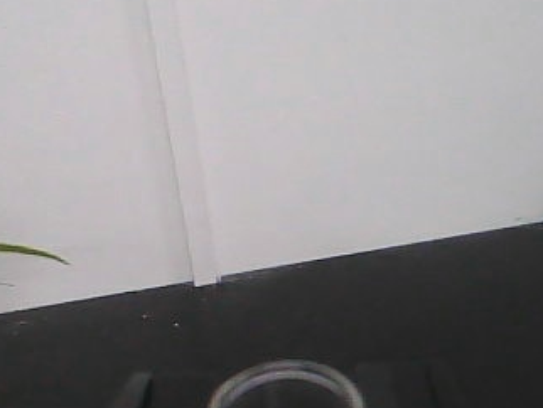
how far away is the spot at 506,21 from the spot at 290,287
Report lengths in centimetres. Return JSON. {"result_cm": 34.6}
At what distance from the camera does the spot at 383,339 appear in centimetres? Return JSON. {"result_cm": 75.0}
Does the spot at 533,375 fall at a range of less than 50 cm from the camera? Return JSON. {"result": false}
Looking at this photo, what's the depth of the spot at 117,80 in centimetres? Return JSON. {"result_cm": 79.9}
